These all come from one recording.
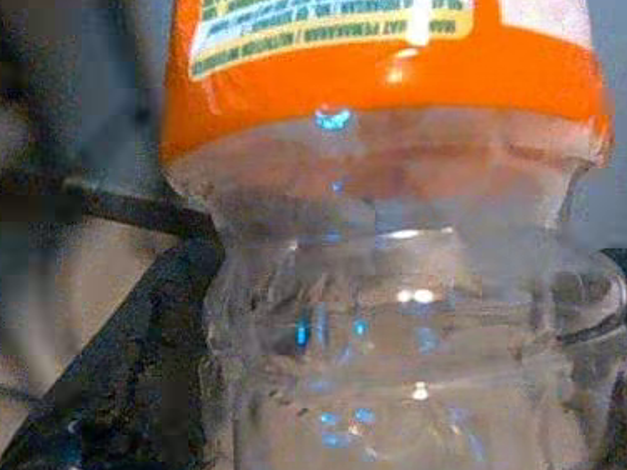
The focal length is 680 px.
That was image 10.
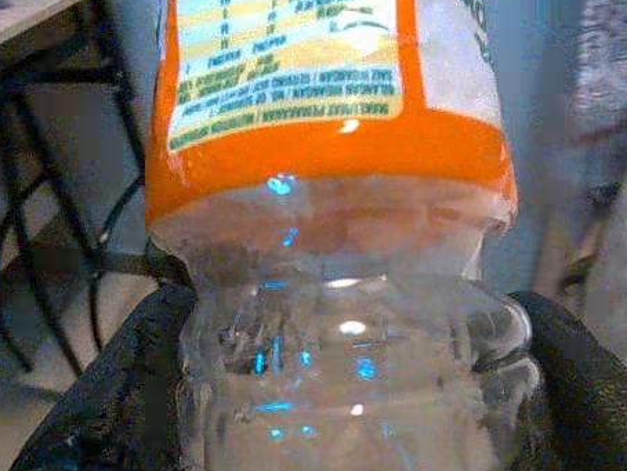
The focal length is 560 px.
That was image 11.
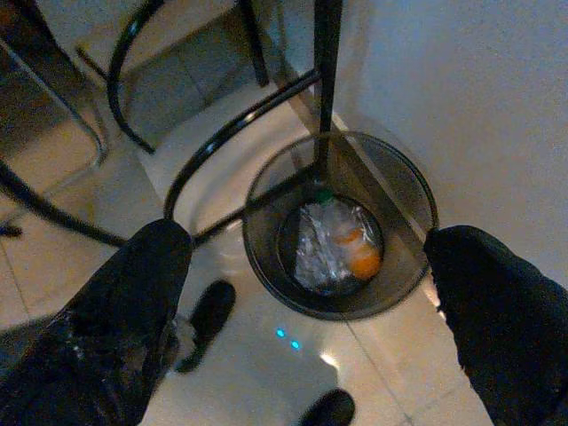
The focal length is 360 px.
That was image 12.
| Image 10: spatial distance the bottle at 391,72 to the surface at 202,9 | 0.021 metres. |
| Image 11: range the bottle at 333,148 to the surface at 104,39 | 0.894 metres. |
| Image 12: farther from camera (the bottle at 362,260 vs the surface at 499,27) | The bottle at 362,260. |
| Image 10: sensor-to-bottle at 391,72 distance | 0.058 metres. |
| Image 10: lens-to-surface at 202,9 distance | 0.067 metres. |
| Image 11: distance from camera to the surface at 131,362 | 0.070 metres. |
